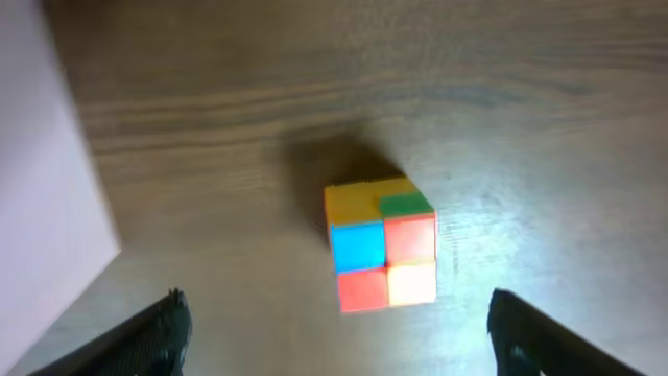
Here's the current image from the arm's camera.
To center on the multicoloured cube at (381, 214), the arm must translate right.
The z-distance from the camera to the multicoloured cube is 6 inches.
